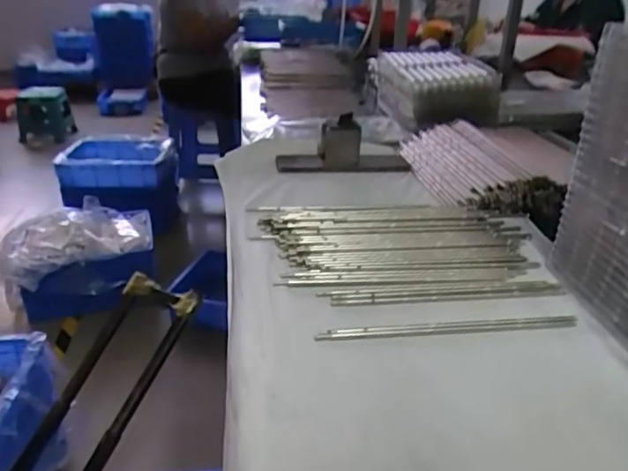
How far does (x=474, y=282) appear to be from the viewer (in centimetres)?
59.5

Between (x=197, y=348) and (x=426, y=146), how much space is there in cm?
90.6

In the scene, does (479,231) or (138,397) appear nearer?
(479,231)

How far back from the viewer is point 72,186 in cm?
199.1

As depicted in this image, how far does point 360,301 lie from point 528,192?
1.000 feet

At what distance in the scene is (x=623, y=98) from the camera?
1.592 feet

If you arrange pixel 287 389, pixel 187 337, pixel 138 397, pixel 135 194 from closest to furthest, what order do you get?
pixel 287 389 < pixel 138 397 < pixel 187 337 < pixel 135 194

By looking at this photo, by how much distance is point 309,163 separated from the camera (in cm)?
87.0

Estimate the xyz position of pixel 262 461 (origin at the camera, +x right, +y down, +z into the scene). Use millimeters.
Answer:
(-35, 155, 378)

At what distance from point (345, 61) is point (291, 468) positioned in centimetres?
119.8

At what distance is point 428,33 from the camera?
1.624 meters

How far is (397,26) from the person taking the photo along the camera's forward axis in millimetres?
1456

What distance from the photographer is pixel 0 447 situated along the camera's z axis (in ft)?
3.112

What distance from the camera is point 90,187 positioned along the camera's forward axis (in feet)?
6.506

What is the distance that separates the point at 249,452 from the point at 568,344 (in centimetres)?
30.5

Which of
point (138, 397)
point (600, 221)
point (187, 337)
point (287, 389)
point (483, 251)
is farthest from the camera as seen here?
point (187, 337)

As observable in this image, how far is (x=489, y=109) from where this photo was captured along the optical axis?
3.246ft

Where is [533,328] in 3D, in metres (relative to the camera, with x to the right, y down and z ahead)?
(0.208, 0.088, 0.522)

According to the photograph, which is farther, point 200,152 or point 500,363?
point 200,152

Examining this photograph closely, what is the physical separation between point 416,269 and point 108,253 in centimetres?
122.8

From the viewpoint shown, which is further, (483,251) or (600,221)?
(483,251)

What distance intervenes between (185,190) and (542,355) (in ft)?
6.783

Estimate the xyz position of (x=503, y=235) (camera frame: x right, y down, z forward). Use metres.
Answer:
(0.228, -0.001, 0.663)
